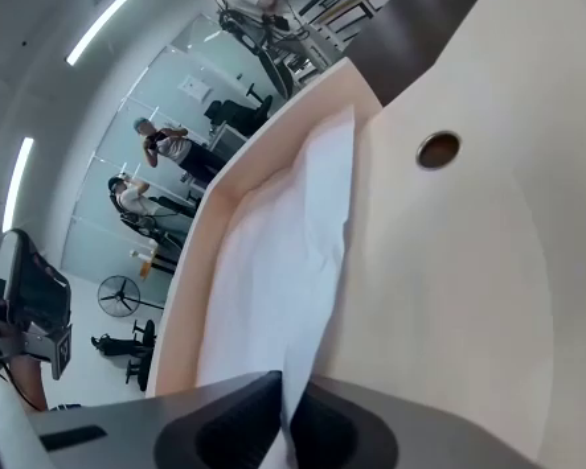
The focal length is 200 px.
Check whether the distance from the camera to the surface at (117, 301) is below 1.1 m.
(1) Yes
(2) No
(2) No
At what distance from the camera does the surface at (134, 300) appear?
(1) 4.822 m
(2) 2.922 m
(2) 2.922 m
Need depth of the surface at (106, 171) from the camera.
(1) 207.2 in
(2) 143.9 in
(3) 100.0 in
(3) 100.0 in
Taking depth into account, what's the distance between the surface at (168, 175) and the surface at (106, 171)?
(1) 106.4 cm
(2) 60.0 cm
(1) 106.4 cm
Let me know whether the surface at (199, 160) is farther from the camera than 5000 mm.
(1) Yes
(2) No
(2) No
